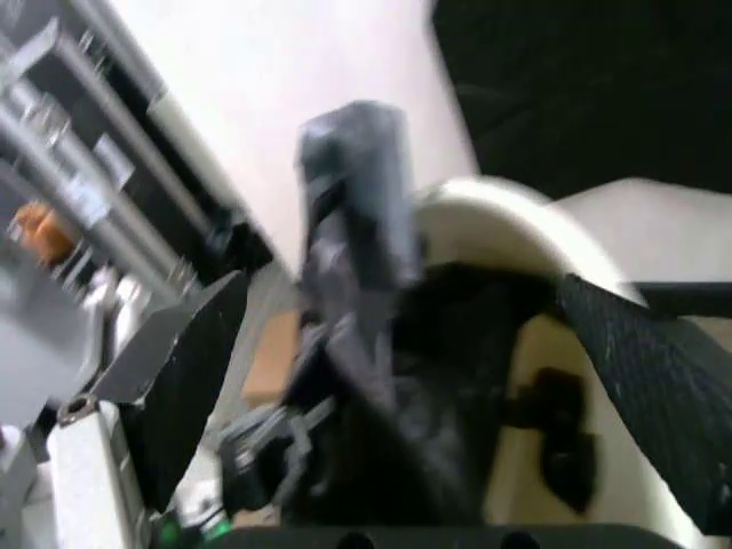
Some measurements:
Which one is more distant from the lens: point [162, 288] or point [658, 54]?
Point [162, 288].
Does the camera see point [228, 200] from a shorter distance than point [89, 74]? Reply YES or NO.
NO.
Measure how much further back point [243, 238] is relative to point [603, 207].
Around 79.4 centimeters.
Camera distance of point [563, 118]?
Around 42.3 centimeters.
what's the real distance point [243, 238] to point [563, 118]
Around 109.0 centimeters.
